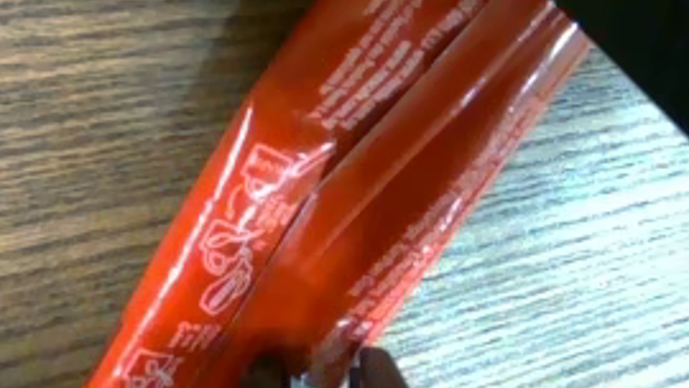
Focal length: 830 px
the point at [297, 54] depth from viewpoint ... 8.2 centimetres
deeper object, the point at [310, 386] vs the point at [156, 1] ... the point at [310, 386]
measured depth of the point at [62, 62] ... 7.4 centimetres
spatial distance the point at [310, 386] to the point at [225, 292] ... 1.6 centimetres
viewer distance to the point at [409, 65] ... 8.4 centimetres
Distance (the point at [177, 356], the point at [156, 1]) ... 3.8 centimetres
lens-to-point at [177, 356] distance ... 9.0 centimetres
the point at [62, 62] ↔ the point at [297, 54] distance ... 2.2 centimetres
